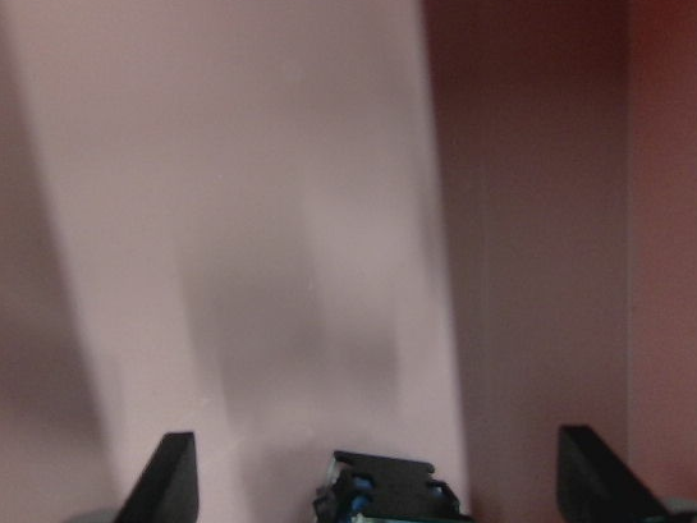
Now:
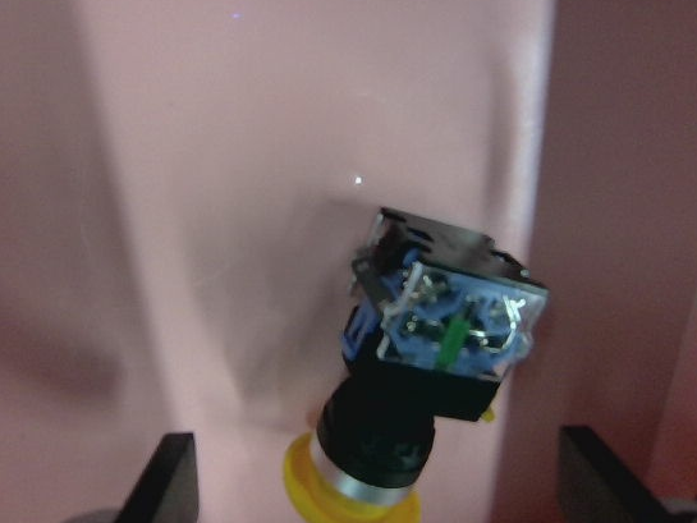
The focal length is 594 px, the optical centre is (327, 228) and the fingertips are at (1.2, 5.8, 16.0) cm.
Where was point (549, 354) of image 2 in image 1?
out of view
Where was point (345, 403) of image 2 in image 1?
out of view
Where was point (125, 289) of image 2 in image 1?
out of view
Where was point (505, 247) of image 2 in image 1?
[443, 473]
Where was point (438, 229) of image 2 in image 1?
[381, 468]
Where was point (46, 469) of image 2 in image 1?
out of view
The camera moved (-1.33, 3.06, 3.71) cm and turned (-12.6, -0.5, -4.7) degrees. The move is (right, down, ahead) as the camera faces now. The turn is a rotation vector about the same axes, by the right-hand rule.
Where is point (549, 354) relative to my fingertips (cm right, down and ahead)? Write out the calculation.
Match in image 1: out of view, so can't triangulate
Estimated depth ≈ 17.7 cm
Right of the camera = (x - centre x) × depth / focal length = (549 - 327) × 17.7 / 594 = 6.6 cm
Down from the camera = (y - centre y) × depth / focal length = (354 - 228) × 17.7 / 594 = 3.8 cm
From the fingertips = (right, down, depth) - fingertips = (6.6, 3.8, 17.7) - (1.2, 5.8, 16.0) = (5.4, -2.0, 1.7) cm
Between the fingers? no
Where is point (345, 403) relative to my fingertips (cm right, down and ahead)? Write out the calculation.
Match in image 1: out of view, so can't triangulate
Estimated depth ≈ 14.3 cm
Right of the camera = (x - centre x) × depth / focal length = (345 - 327) × 14.3 / 594 = 0.4 cm
Down from the camera = (y - centre y) × depth / focal length = (403 - 228) × 14.3 / 594 = 4.2 cm
From the fingertips = (right, down, depth) - fingertips = (0.4, 4.2, 14.3) - (1.2, 5.8, 16.0) = (-0.8, -1.6, -1.7) cm
Between the fingers? maybe
